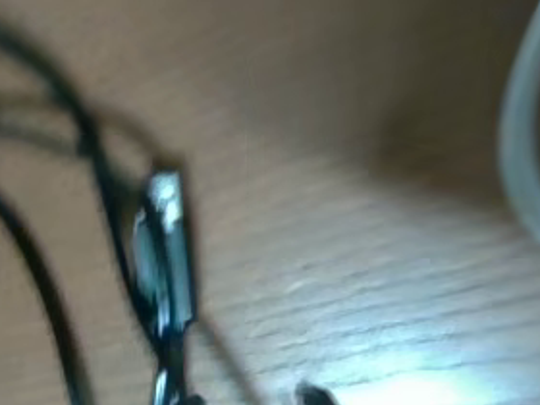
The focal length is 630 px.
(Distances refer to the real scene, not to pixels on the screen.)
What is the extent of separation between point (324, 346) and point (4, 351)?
0.345 feet

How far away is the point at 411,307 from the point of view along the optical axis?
154mm

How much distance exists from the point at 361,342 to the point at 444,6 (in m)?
0.082

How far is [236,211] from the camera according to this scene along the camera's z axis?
0.542 ft

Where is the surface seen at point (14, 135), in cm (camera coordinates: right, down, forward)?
(-7.6, -2.0, 18.4)

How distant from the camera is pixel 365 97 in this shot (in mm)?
152

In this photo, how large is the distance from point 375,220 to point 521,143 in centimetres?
3.7

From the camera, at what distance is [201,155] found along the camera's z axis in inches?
6.55

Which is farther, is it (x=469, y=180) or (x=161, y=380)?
(x=161, y=380)

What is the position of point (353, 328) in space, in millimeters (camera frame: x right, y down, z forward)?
(21, 32, 158)

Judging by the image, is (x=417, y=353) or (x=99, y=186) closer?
(x=417, y=353)

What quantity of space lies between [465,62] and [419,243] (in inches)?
1.68

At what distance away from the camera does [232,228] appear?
0.166 meters

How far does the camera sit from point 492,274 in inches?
5.78

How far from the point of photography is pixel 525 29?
0.140 metres

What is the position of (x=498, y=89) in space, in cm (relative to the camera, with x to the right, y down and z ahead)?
(5.1, -2.5, 14.2)

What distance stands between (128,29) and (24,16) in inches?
1.35

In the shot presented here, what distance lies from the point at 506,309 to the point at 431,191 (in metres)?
0.032

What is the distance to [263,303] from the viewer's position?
165 mm

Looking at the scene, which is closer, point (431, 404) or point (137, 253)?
point (431, 404)

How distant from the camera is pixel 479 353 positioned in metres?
0.150
